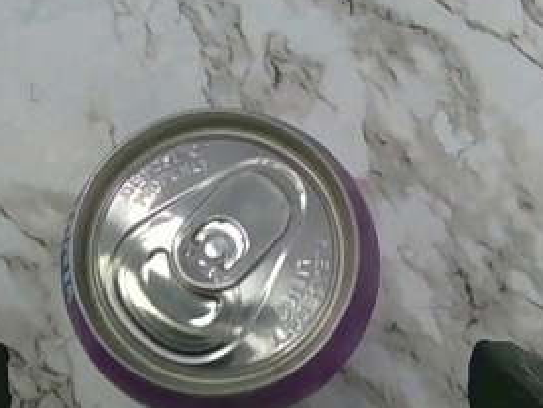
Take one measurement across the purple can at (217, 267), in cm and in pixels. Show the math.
Real size ~ 6.1 cm
Endpoints: (61, 267), (378, 267)
Size in pixels = 378 - 61 = 317 px
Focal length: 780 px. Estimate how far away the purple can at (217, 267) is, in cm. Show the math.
Distance from the camera = focal length * real size / size in pixels = 780 * 6.1 / 317 = 15.0 cm
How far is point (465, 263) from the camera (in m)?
0.259
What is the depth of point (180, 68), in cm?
27.1
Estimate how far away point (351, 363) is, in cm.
25.4
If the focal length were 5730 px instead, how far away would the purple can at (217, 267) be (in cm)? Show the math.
Distance from the camera = focal length * real size / size in pixels = 5730 * 6.1 / 317 = 110.3 cm
